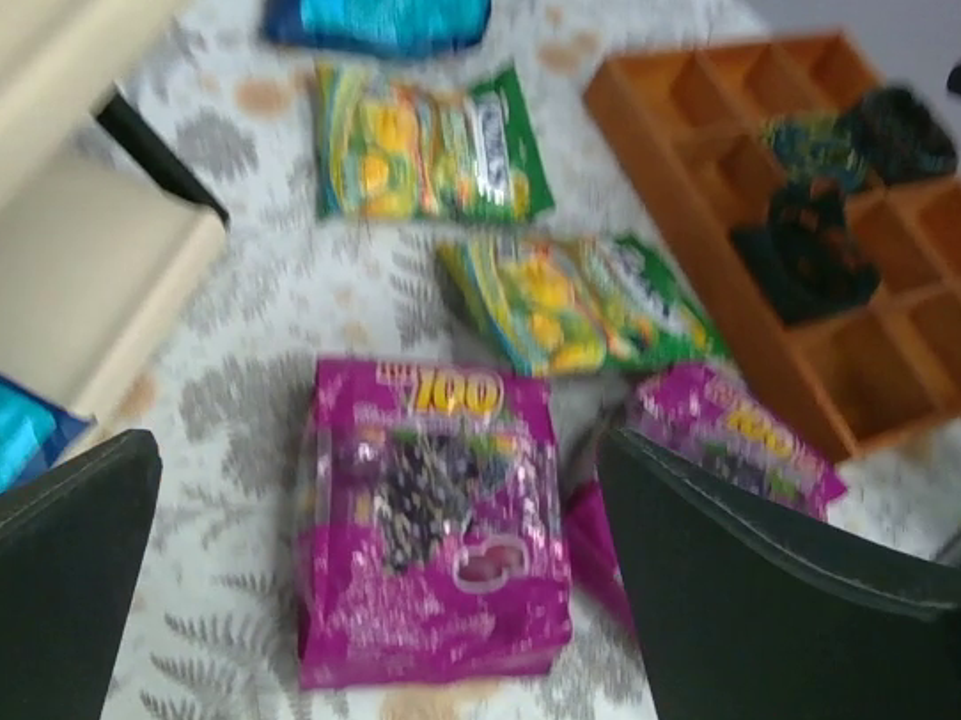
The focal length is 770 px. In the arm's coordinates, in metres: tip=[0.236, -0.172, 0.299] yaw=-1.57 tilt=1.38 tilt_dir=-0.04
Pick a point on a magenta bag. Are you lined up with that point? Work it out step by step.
Magenta bag: at (435, 577)
Where the gripper would land if lowered vertically: (273, 640)
Error right in the image ≈ 0.071 m
Error up in the image ≈ 0.023 m
Image right, in the arm's axes = (cos(yaw), sin(yaw)) = (cos(-1.57), sin(-1.57)) = (0.001, -1.000)
Image up, in the arm's axes = (-sin(yaw), cos(yaw)) = (1.000, 0.001)
Move = error right × image right + error up × image up = 0.071 × (0.001, -1.000) + 0.023 × (1.000, 0.001) = (0.023, -0.071) m
Goal = tip + move = (0.236, -0.172) + (0.023, -0.071) = (0.259, -0.243) m
Distance to move = √(0.023² + (-0.071)²) = 0.075 m
Lined up (within 0.02 m)? 0.075 ≥ 0.02, so no
